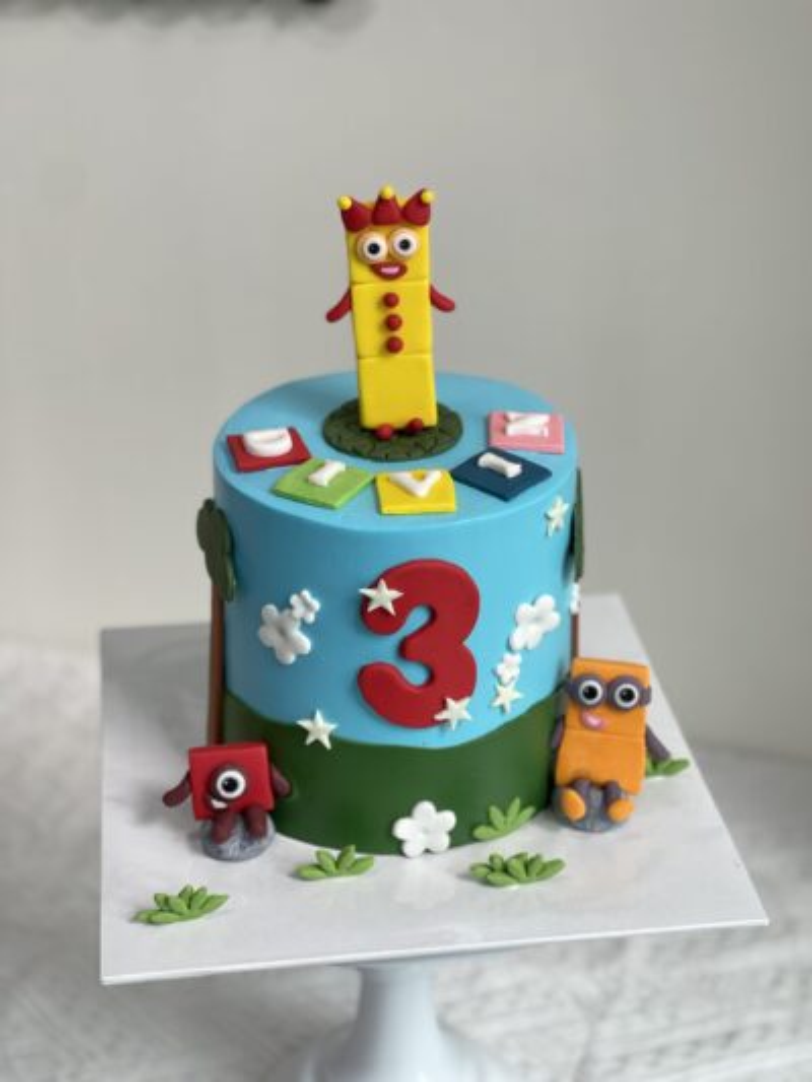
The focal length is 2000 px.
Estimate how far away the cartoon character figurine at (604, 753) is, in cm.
87.3
